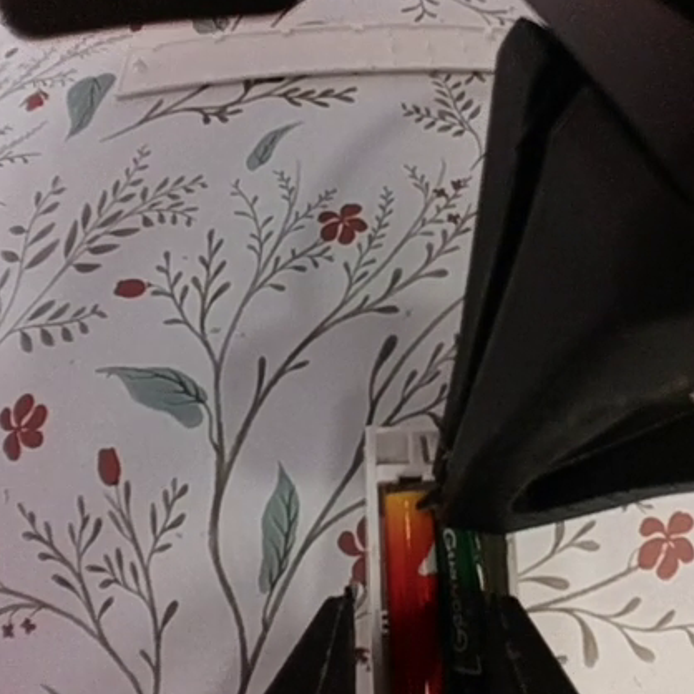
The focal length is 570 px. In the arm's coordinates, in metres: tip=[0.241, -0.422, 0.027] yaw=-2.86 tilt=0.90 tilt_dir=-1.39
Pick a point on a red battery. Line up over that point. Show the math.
Red battery: at (412, 581)
Spot straight below the gripper: (421, 618)
Offset right in the image ≈ -0.001 m
Offset up in the image ≈ 0.008 m
Image right, in the arm's axes = (cos(yaw), sin(yaw)) = (cos(-2.86), sin(-2.86)) = (-0.961, -0.278)
Image up, in the arm's axes = (-sin(yaw), cos(yaw)) = (0.278, -0.961)
Move = offset right × image right + offset up × image up = -0.001 × (-0.961, -0.278) + 0.008 × (0.278, -0.961) = (0.003, -0.007) m
Goal = tip + move = (0.241, -0.422) + (0.003, -0.007) = (0.244, -0.429) m
Distance to move = √(0.003² + (-0.007)²) = 0.008 m
Already lined up (within 0.02 m)? 0.008 < 0.02, so yes
